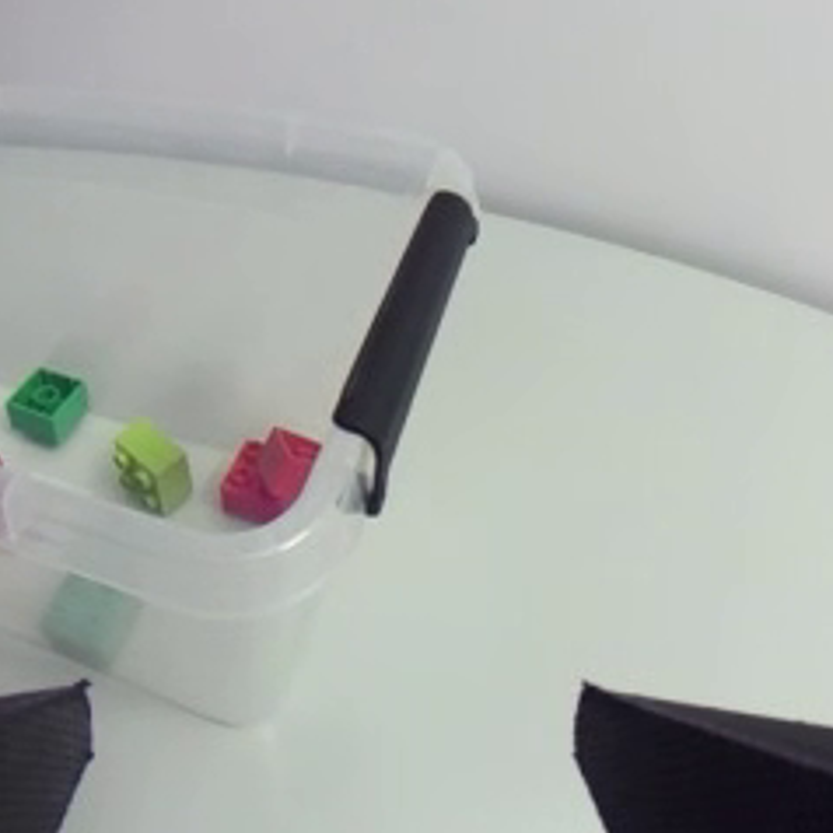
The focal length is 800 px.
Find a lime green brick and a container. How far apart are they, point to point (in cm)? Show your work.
Lime green brick: at (145, 456), depth: about 35.6 cm
Container: at (190, 257), depth: about 30.6 cm
Gap across the image: about 8.3 cm
Depth gap = 35.6 - 30.6 = 5.0 cm
Total distance = sqrt(gap across the image^2 + depth gap^2) = sqrt(8.3^2 + 5.0^2) = 9.7 cm
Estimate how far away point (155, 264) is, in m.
0.314
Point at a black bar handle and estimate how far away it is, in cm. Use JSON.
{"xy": [393, 351], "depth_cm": 19.9}
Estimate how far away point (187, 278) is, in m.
0.316
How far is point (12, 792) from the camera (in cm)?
7.8
